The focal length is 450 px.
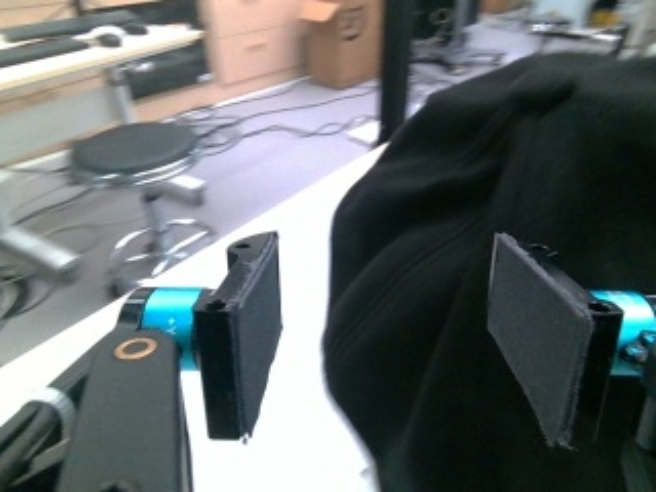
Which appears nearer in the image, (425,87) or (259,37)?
(259,37)

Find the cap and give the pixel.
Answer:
(607, 206)

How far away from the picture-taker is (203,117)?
8.763 ft

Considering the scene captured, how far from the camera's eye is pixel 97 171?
103.5 cm

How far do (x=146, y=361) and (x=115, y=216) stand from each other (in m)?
1.887

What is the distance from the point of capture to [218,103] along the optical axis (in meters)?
2.875

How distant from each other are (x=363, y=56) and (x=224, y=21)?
0.981 meters

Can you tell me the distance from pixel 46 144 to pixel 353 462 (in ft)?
5.664

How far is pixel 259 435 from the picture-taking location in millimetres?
328

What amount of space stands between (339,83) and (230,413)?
323.8 cm

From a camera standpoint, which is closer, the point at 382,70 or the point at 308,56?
the point at 382,70

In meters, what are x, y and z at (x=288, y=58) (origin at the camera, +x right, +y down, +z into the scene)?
(-0.277, -1.317, 3.129)

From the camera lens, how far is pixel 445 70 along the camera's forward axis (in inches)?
137.99

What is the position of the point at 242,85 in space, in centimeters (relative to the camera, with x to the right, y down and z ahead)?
(-56.0, -106.6, 296.2)

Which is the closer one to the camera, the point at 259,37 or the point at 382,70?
the point at 382,70

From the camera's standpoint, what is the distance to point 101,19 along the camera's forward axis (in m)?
1.615

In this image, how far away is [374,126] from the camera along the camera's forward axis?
8.213 feet

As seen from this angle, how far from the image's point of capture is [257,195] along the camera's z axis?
1.900 metres
